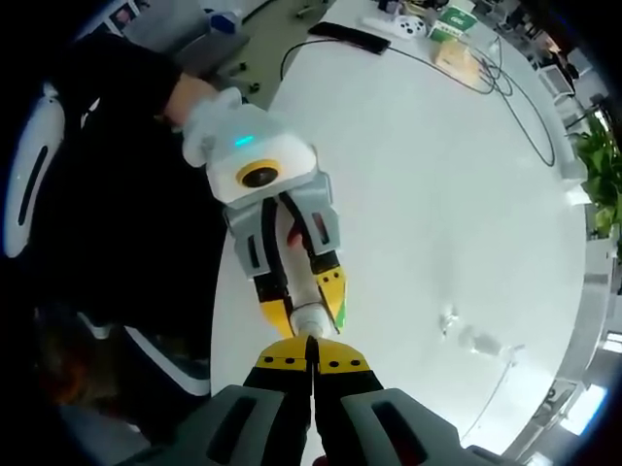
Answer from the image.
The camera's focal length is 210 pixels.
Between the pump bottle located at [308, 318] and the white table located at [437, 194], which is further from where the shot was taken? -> The white table lies farther out.
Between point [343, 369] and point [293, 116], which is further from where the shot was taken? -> Point [293, 116] lies farther out.
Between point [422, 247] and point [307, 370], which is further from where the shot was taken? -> Point [422, 247] lies farther out.
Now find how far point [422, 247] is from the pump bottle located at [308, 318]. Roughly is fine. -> About 18 centimeters apart.
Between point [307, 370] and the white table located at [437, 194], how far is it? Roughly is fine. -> Roughly 27 centimeters in a straight line.
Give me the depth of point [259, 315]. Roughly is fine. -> Approximately 23 centimeters.
